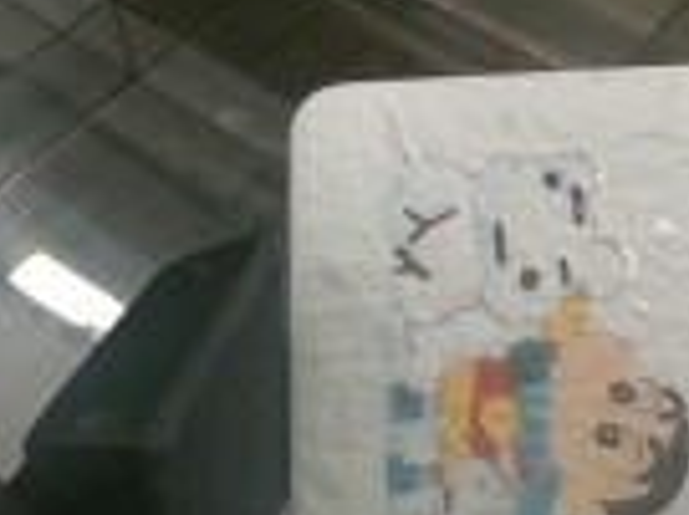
Query: Need depth of the point at (594,99) from the camera.
Result: ~94 mm
Query: Give me the depth of the point at (456,232).
Result: ~92 mm
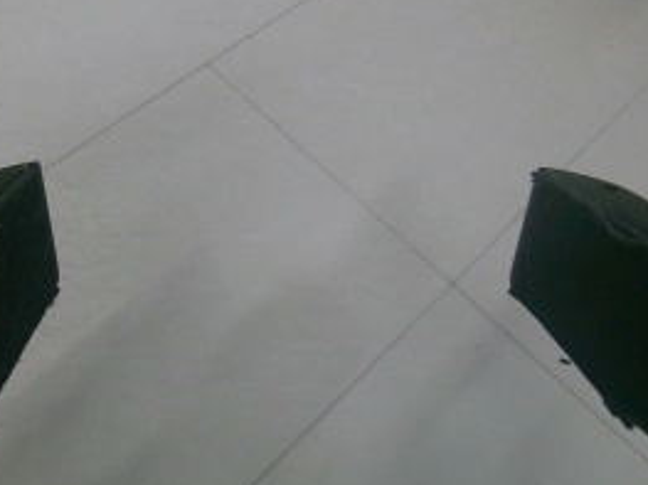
Query: Need depth of the point at (35,3) from the camera.
Result: ~155 mm
Query: Give me the depth of the point at (508,38).
Result: ~175 mm
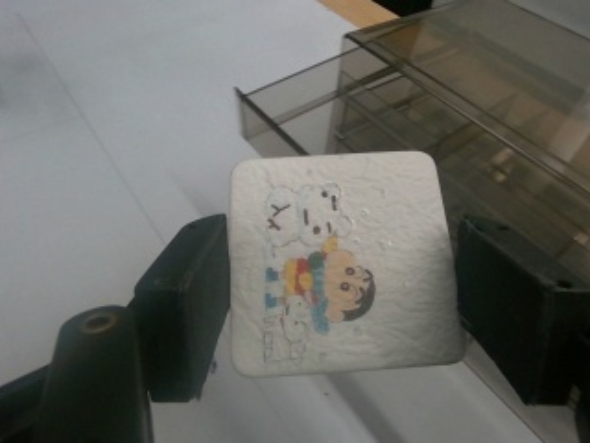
Query: Need depth of the point at (428,235) from the camera.
Result: ~90 mm
Query: Give me the depth of the point at (351,397).
Result: ~201 mm
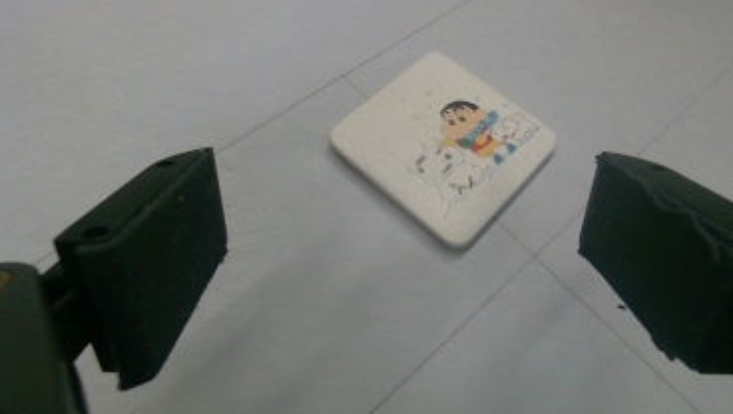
Query: Need depth of the point at (104,86) from the camera.
Result: ~156 mm
Query: Give me the depth of the point at (228,50).
Result: ~165 mm
